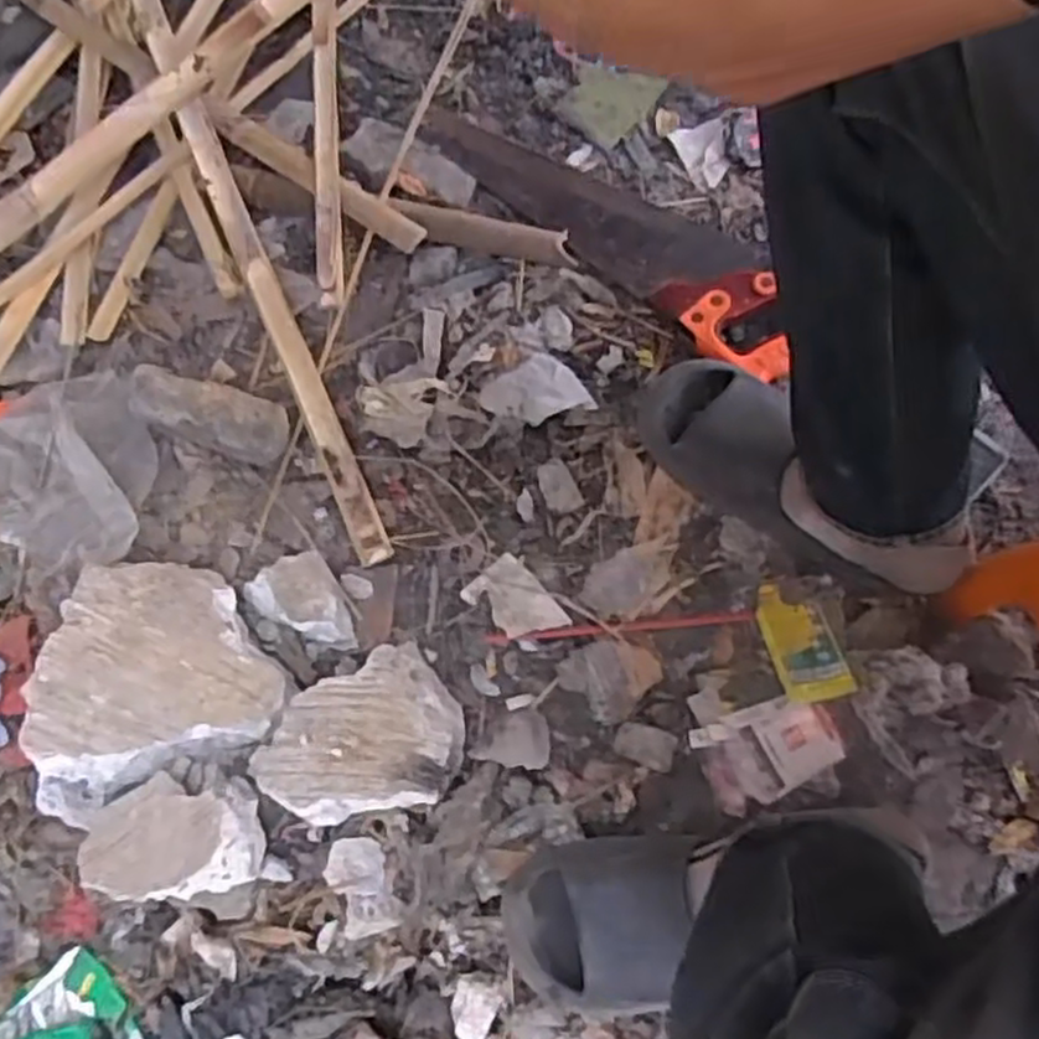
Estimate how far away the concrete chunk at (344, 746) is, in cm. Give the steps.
Opposite edges: (261, 793), (445, 686)
Physical size ≈ 17.4 cm
Size in pixels = sqrt((445 - 261)^2 + (793 - 686)^2) = 213 px
Focal length ≈ 920 px
Depth = focal length * physical size / size in pixels = 920 * 17.4 / 213 = 75.2 cm
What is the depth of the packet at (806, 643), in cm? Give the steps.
Opposite edges: (773, 583), (826, 700)
Physical size ≈ 10.7 cm
Size in pixels = sqrt((826 - 773)^2 + (700 - 583)^2) = 128 px
Depth = focal length * physical size / size in pixels = 920 * 10.7 / 128 = 76.9 cm
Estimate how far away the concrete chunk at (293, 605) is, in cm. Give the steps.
Opposite edges: (287, 555), (344, 651)
Physical size ≈ 9.8 cm
Size in pixels = sqrt((344 - 287)^2 + (651 - 555)^2) = 112 px
Depth = focal length * physical size / size in pixels = 920 * 9.8 / 112 = 80.5 cm
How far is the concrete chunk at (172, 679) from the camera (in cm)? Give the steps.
Opposite edges: (22, 691), (291, 691)
Physical size ≈ 23.6 cm
Size in pixels = 291 - 22 = 269 px
Depth = focal length * physical size / size in pixels = 920 * 23.6 / 269 = 80.7 cm
